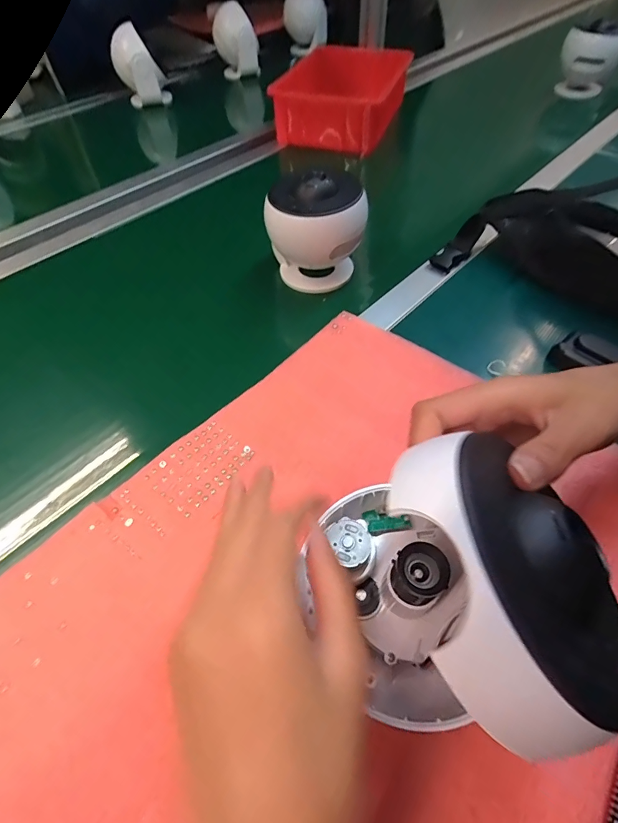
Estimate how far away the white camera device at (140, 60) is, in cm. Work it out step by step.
Edge pixels: (123, 22), (164, 105)
Physical size ≈ 20.9 cm
Apparent size = √((164 − 123)² + (105 − 22)²) = 93 px
Focal length ≈ 410 px
Depth = focal length × physical size ÷ apparent size = 410 × 20.9 ÷ 93 = 92.1 cm
